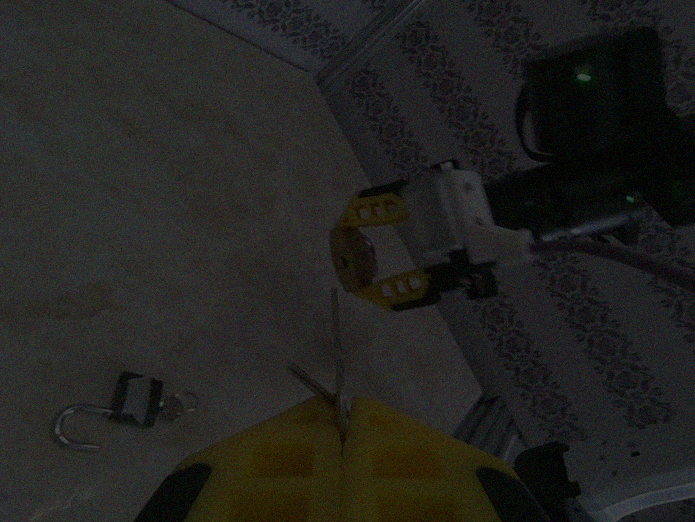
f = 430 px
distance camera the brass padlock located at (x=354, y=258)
0.311 m

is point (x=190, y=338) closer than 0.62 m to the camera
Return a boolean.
True

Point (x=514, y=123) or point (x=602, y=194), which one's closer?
Point (x=602, y=194)

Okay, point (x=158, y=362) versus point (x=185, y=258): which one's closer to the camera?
Point (x=158, y=362)

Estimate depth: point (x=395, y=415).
0.082 m

